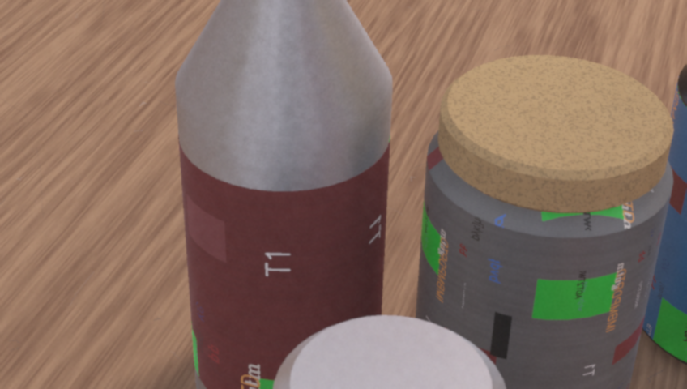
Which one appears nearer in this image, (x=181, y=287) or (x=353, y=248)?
(x=353, y=248)

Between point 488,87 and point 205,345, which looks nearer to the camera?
point 488,87

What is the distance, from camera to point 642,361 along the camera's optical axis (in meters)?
0.474

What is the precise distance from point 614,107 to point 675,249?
0.326 feet

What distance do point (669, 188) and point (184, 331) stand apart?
20.4 cm

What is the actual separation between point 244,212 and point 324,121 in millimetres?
40

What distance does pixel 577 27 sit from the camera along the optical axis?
0.697 meters

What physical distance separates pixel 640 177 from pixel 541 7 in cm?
38.2

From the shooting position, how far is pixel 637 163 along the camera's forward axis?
34.8 centimetres

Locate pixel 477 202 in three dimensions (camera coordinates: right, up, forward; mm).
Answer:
(39, -2, 359)

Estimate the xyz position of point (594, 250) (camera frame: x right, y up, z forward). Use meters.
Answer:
(0.073, -0.016, 0.355)

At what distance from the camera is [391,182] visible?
569mm

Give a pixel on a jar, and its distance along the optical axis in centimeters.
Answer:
(545,218), 35.2 centimeters

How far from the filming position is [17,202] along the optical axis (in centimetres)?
55.1

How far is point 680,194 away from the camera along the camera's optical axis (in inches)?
17.28

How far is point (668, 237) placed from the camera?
1.483ft

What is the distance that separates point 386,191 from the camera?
0.404 metres

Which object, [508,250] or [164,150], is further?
[164,150]
